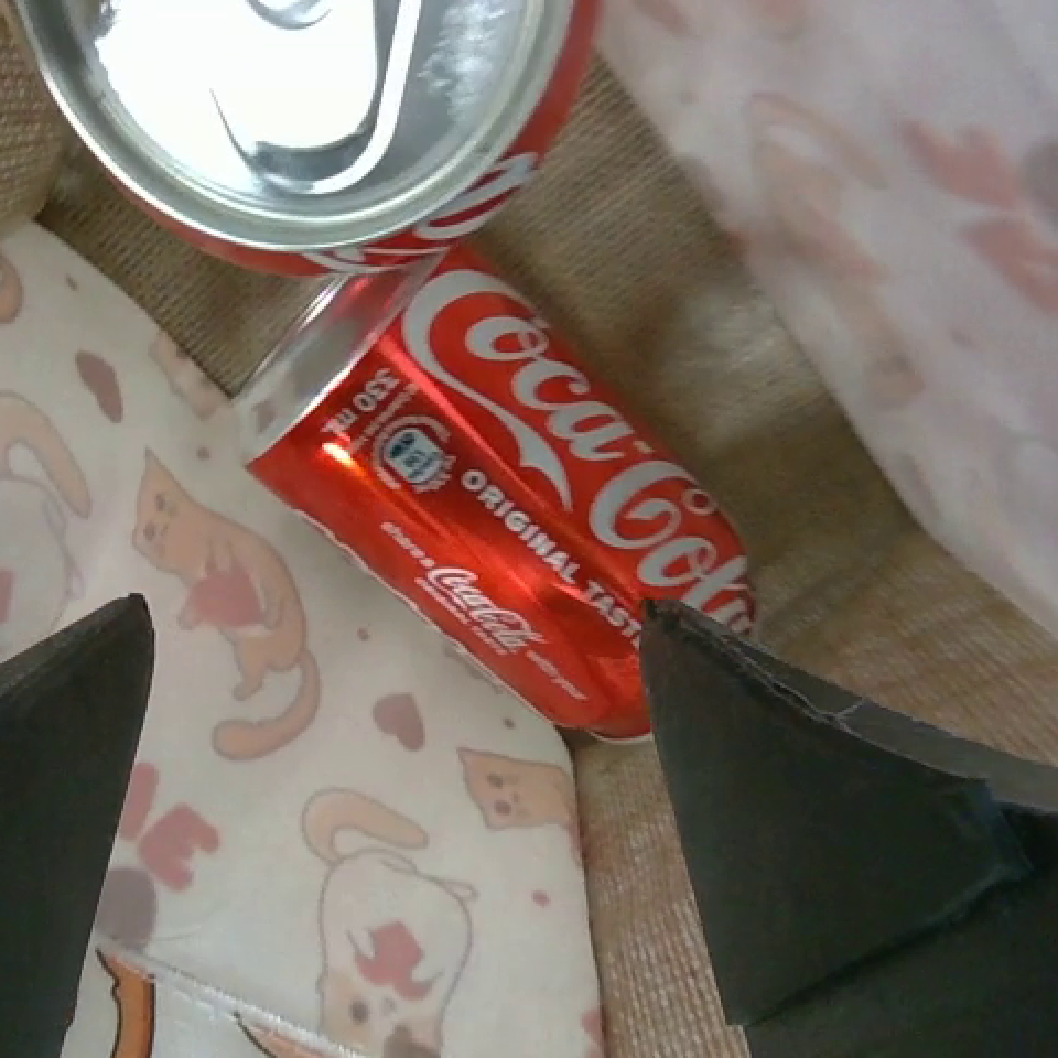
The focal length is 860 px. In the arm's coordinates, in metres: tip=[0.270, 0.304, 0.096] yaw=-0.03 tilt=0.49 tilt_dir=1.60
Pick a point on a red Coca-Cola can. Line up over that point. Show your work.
Red Coca-Cola can: at (503, 519)
Going straight down, the gripper lands at: (396, 574)
Error right in the image ≈ 0.021 m
Error up in the image ≈ 0.013 m
Image right, in the arm's axes = (cos(yaw), sin(yaw)) = (cos(-0.03), sin(-0.03)) = (1.000, -0.030)
Image up, in the arm's axes = (-sin(yaw), cos(yaw)) = (0.030, 1.000)
Move = error right × image right + error up × image up = 0.021 × (1.000, -0.030) + 0.013 × (0.030, 1.000) = (0.021, 0.012) m
Goal = tip + move = (0.270, 0.304) + (0.021, 0.012) = (0.291, 0.316) m
Distance to move = √(0.021² + 0.012²) = 0.024 m
Already lined up (within 0.02 m)? 0.024 ≥ 0.02, so no
